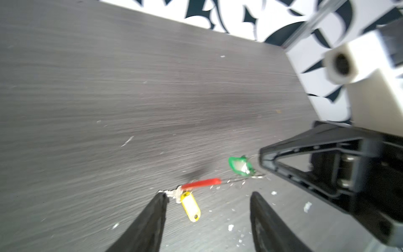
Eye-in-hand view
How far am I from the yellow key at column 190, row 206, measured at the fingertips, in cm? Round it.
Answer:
about 16 centimetres
